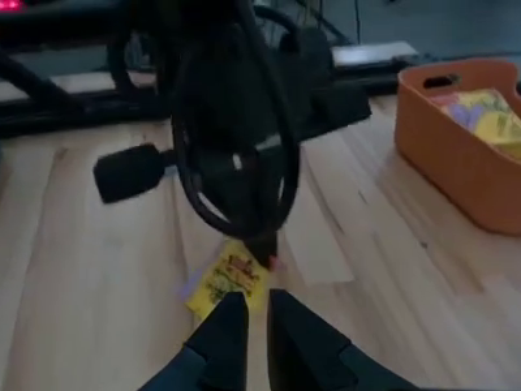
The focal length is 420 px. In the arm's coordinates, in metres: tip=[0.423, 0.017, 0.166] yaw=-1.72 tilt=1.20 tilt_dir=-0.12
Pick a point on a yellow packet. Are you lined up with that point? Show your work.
Yellow packet: pixel (235, 274)
Where the gripper would land, going straight down: below the image
Error right in the image ≈ 0.000 m
Error up in the image ≈ 0.156 m
Image right, in the arm's axes = (cos(yaw), sin(yaw)) = (cos(-1.72), sin(-1.72)) = (-0.149, -0.989)
Image up, in the arm's axes = (-sin(yaw), cos(yaw)) = (0.989, -0.149)
Move = error right × image right + error up × image up = 0.000 × (-0.149, -0.989) + 0.156 × (0.989, -0.149) = (0.154, -0.023) m
New position = tip + move = (0.423, 0.017) + (0.154, -0.023) = (0.577, -0.006) m
Length of the move = √(0.154² + (-0.023)²) = 0.156 m
Lined up (within 0.02 m)? 0.156 ≥ 0.02, so no
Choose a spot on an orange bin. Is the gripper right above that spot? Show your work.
Orange bin: pixel (519, 197)
Where the gripper would land, going straight down: below the image
Error right in the image ≈ 0.232 m
Error up in the image ≈ 0.205 m
Image right, in the arm's axes = (cos(yaw), sin(yaw)) = (cos(-1.72), sin(-1.72)) = (-0.149, -0.989)
Image up, in the arm's axes = (-sin(yaw), cos(yaw)) = (0.989, -0.149)
Move = error right × image right + error up × image up = 0.232 × (-0.149, -0.989) + 0.205 × (0.989, -0.149) = (0.168, -0.260) m
New position = tip + move = (0.423, 0.017) + (0.168, -0.260) = (0.591, -0.243) m
Length of the move = √(0.168² + (-0.260)²) = 0.310 m
Lined up (within 0.02 m)? 0.310 ≥ 0.02, so no
